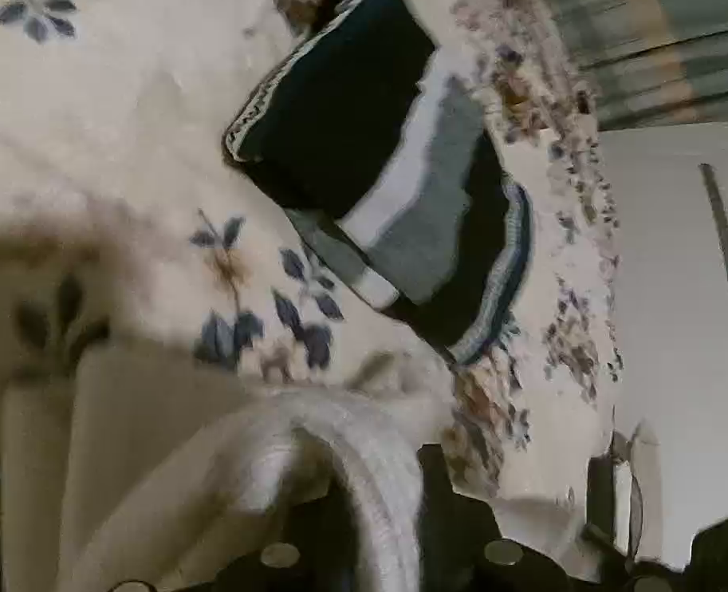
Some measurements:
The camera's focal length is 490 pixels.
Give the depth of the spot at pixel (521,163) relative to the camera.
0.644 metres

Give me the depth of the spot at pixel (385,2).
0.325 metres

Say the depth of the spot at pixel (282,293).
0.298 metres

